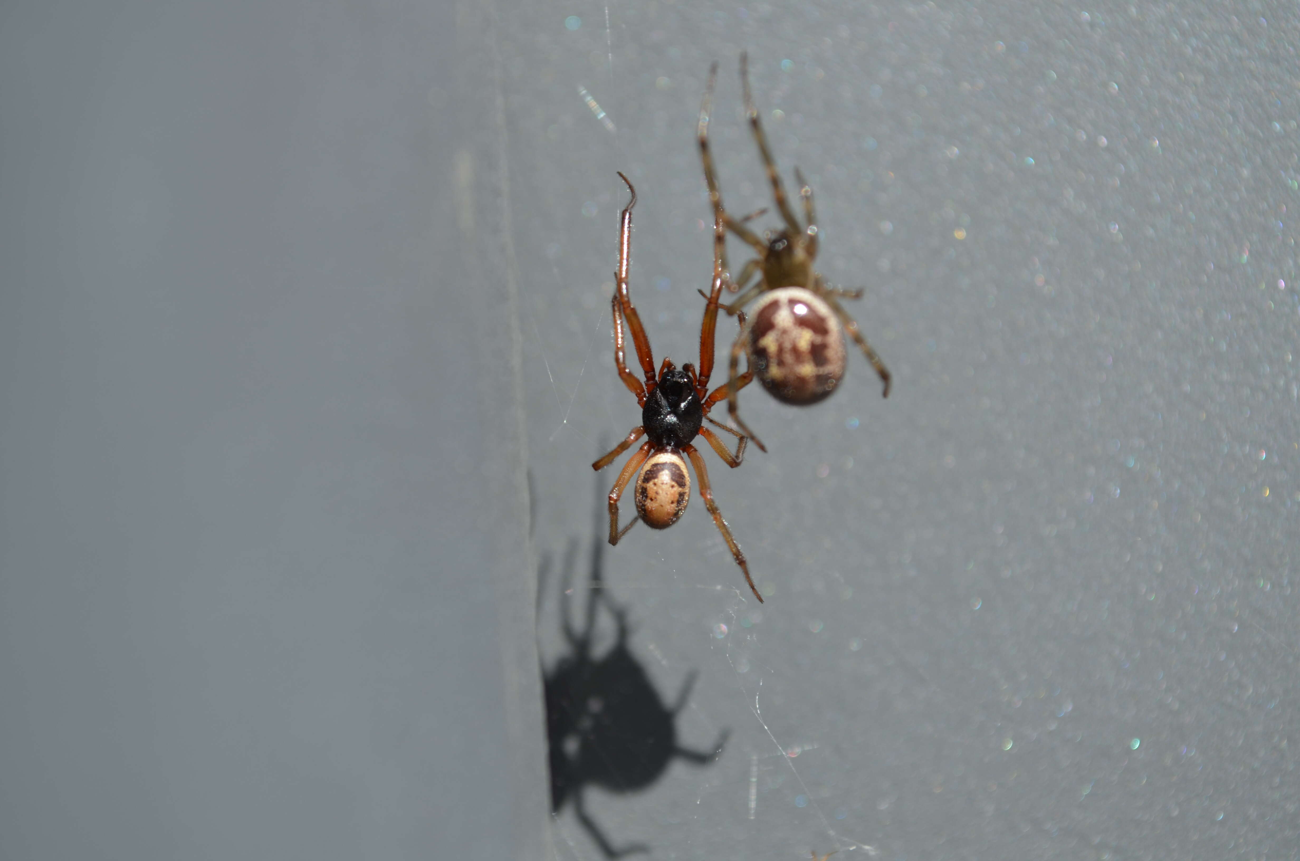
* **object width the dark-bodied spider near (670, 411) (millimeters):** 10
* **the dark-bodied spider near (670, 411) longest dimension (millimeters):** 23
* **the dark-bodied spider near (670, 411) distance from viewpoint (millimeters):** 45
